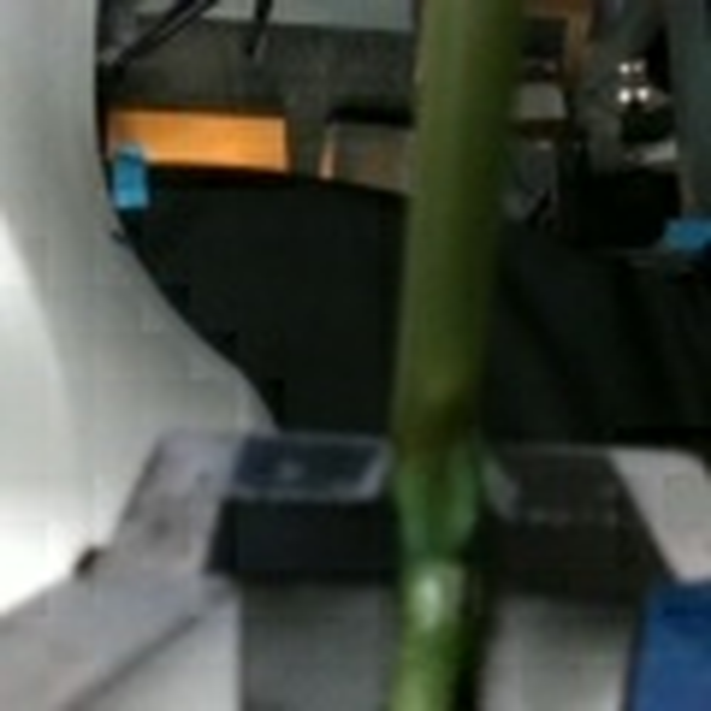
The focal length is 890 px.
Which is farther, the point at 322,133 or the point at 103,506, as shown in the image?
the point at 322,133

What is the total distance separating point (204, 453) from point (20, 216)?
7.62 inches

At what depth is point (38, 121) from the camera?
0.834 ft

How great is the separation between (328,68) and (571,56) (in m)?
0.694

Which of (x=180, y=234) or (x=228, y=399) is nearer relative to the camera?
(x=228, y=399)

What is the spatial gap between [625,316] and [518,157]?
0.922m

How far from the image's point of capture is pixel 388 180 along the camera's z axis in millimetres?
2102

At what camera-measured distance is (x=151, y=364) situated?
257 mm

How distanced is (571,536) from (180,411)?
21.1cm

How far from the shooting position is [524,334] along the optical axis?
3.314 ft

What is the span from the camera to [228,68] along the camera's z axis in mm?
1993

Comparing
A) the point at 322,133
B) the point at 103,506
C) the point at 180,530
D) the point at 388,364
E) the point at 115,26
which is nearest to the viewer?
the point at 180,530

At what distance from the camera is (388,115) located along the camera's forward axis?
2.077 m

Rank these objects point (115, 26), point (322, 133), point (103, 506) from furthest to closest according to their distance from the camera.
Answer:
point (322, 133)
point (115, 26)
point (103, 506)

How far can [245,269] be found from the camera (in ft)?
3.104

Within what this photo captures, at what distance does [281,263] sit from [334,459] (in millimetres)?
894

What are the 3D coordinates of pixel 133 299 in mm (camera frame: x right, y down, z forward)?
(-73, -25, 264)

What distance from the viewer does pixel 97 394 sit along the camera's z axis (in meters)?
0.246

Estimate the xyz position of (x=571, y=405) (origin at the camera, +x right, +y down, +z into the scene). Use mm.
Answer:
(208, 25, 998)

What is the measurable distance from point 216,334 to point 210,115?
4.146ft

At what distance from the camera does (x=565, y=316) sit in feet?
3.358

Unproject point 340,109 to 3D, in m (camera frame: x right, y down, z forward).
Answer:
(-0.100, -0.630, 2.071)

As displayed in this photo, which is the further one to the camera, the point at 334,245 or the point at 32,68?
the point at 334,245
